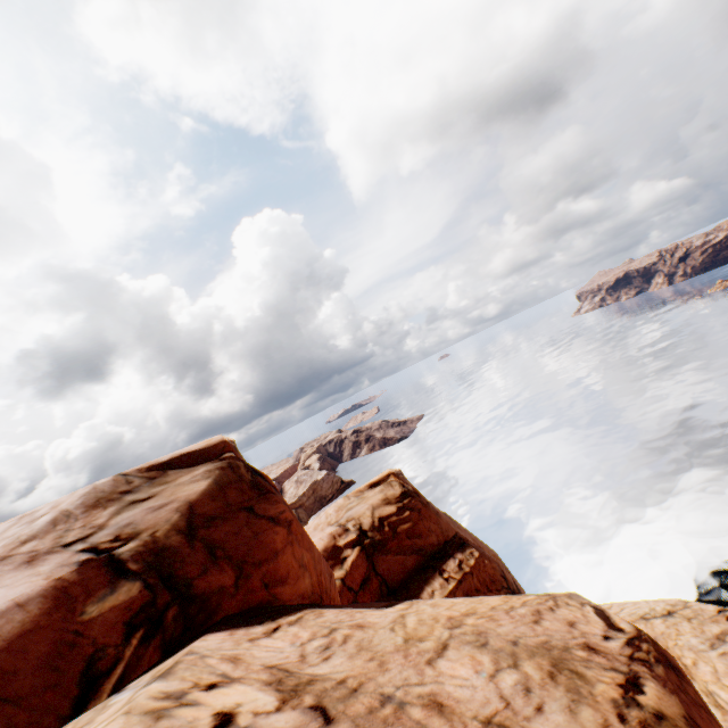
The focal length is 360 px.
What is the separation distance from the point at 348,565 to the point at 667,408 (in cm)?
6306

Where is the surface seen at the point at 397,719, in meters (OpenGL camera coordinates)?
(0.39, -4.15, -4.25)

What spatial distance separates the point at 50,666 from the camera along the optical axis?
4941 mm

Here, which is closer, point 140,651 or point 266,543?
point 140,651

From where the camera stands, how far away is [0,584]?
6215 mm

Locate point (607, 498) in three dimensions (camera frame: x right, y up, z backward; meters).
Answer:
(30.19, -16.68, -45.03)

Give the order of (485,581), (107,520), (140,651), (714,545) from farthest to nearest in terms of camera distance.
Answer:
(714,545)
(485,581)
(107,520)
(140,651)

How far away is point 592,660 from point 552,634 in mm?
716

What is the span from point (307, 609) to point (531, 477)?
198 ft

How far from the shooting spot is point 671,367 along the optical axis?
240 feet

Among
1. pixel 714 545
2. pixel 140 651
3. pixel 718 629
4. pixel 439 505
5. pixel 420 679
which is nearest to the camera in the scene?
pixel 420 679

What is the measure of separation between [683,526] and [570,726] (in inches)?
1752

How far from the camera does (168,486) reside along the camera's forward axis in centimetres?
968

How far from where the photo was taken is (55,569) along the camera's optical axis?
6.59 meters

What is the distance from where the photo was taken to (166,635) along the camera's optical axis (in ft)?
20.1

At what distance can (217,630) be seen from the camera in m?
6.31

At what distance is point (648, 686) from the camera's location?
511cm

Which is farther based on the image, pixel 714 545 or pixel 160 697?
pixel 714 545

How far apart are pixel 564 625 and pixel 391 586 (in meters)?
16.8

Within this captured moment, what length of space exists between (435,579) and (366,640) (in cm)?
1730

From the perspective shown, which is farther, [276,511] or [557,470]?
[557,470]

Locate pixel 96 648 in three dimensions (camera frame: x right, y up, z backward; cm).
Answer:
(-391, -416, -532)

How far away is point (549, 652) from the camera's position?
5730mm
